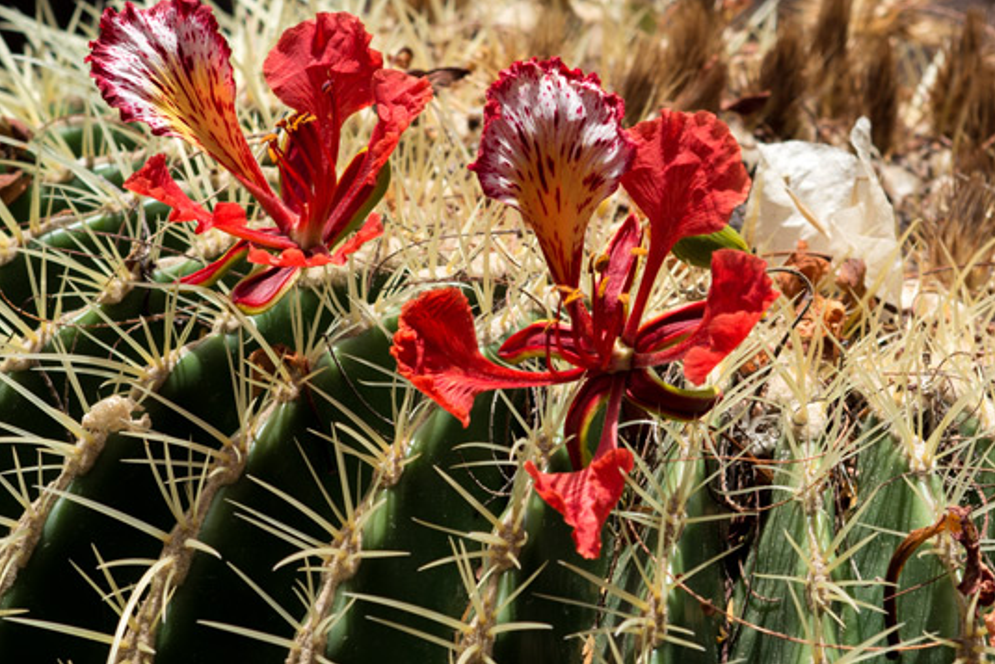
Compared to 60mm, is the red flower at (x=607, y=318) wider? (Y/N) Y
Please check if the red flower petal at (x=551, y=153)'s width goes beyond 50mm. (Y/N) N
